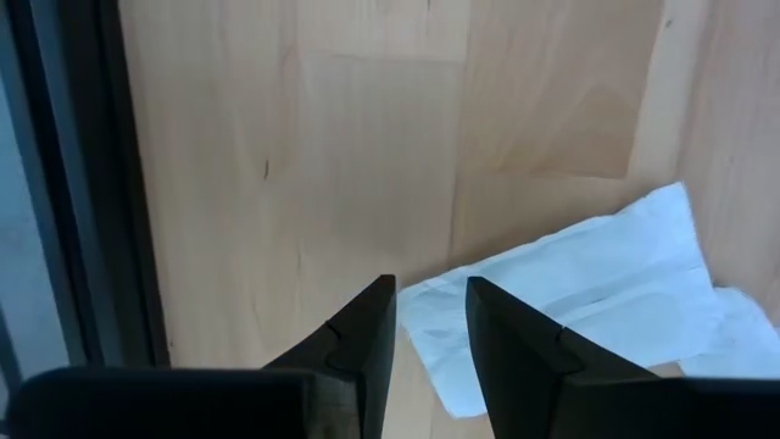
the flat pale sachet at 573,293 left or right of hand	Right
forward distance from fingertips along the tool axis to the flat pale sachet at 573,293	6 mm
